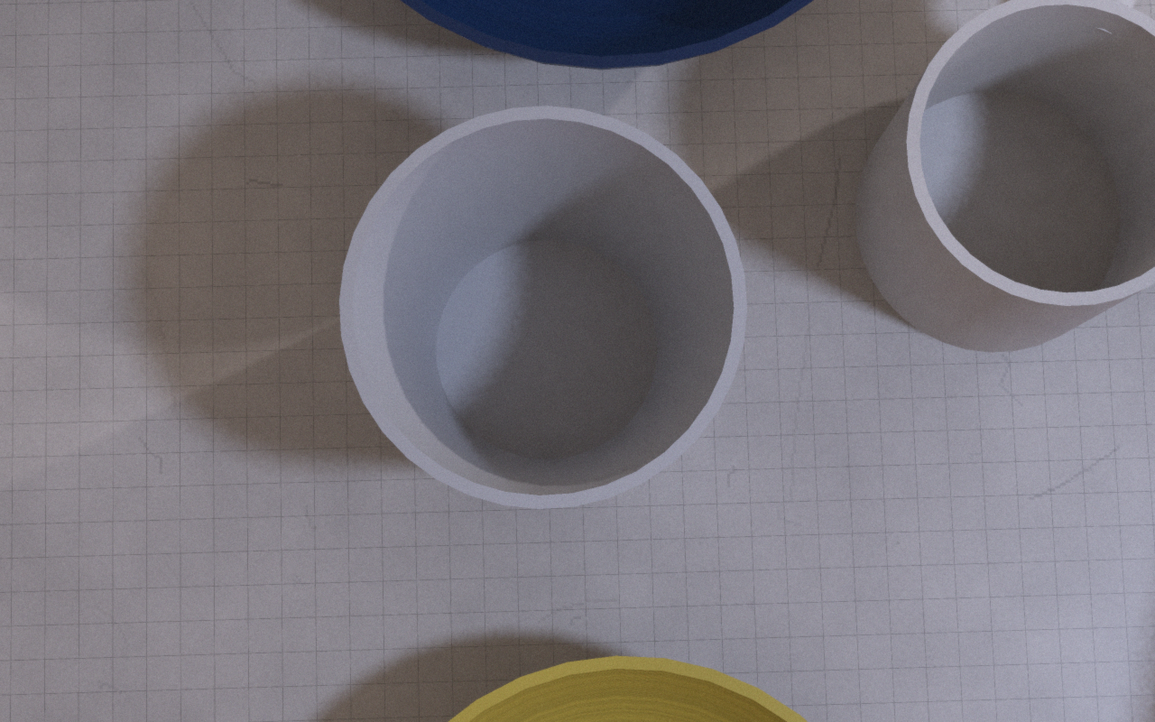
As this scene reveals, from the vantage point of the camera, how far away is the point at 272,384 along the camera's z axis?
50.6cm

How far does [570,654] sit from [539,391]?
6.9 centimetres

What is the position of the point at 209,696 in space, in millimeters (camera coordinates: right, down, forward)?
(-95, 86, 495)

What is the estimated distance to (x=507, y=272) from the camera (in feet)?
1.659

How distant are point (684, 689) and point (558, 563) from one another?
0.177ft

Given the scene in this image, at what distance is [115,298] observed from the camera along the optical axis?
50.8 cm

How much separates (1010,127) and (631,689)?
0.180 m

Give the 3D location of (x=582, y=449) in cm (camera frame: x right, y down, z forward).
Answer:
(0.1, 2.3, 50.0)

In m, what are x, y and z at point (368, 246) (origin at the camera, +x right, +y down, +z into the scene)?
(-0.047, -0.026, 0.435)

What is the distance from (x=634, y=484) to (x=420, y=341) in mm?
88

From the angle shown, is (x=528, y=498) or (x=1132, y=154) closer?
(x=528, y=498)

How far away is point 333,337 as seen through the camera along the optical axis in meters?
0.507

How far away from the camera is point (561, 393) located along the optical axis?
50.2 cm

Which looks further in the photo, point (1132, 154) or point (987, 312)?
point (1132, 154)

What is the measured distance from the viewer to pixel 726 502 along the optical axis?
0.502 meters

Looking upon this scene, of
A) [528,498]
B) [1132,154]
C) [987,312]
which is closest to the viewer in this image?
[528,498]

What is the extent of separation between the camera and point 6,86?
1.691ft

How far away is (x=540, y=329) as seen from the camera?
19.83 inches

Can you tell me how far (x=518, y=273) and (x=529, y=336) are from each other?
0.055ft

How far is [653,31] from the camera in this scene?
1.630 ft

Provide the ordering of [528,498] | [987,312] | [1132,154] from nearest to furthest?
[528,498] → [987,312] → [1132,154]

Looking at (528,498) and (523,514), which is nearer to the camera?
(528,498)

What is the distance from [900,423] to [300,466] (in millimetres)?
157
